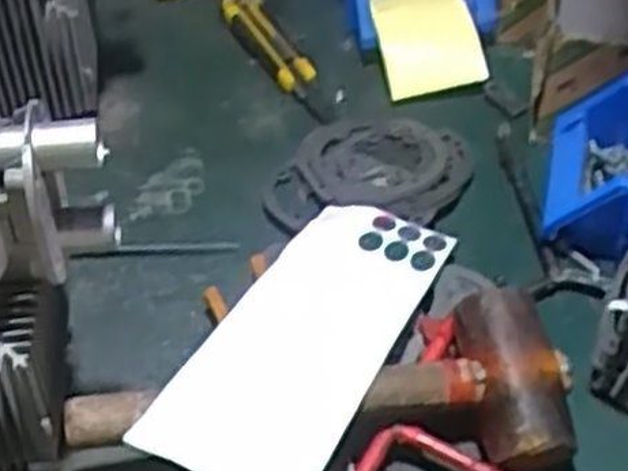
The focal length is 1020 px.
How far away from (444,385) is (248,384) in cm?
10.8

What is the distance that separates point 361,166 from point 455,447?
0.807 feet

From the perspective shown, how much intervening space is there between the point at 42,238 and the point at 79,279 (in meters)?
0.22

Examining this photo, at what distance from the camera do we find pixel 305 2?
2.927 ft

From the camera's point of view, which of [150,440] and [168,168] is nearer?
[150,440]

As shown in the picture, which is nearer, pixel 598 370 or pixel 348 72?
pixel 598 370

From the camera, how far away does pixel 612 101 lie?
72.3 centimetres

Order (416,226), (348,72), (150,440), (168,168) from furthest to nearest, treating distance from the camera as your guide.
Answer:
(348,72), (168,168), (416,226), (150,440)

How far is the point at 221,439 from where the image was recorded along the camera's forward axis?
545 mm

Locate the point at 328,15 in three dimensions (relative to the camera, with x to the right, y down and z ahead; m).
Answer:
(0.013, -0.192, 0.888)

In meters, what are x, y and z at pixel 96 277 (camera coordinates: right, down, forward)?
(-0.151, 0.029, 0.701)

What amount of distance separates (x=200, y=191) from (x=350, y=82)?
17.0 centimetres

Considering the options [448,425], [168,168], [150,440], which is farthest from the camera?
[168,168]

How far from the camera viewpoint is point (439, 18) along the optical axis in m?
0.82

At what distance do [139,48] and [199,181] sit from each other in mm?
158

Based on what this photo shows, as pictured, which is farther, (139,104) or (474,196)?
(139,104)

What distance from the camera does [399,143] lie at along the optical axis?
76.6 centimetres

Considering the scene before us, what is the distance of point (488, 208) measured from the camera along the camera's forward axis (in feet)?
2.38

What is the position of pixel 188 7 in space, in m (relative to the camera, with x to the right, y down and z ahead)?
(-0.110, -0.201, 0.889)

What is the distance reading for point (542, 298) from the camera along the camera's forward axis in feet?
2.21

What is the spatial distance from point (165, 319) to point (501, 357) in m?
0.22

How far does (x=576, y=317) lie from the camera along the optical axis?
67.3cm

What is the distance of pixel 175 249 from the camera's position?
71.5 centimetres
